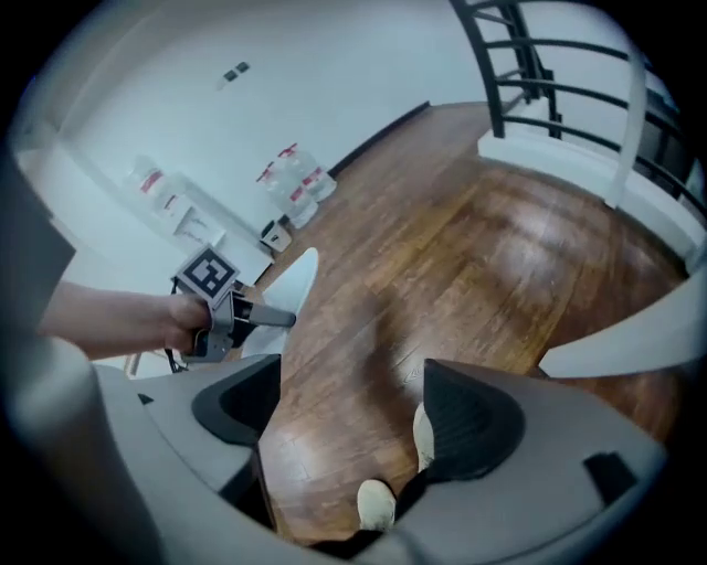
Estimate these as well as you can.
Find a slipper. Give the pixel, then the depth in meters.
289,281, 0.342 m
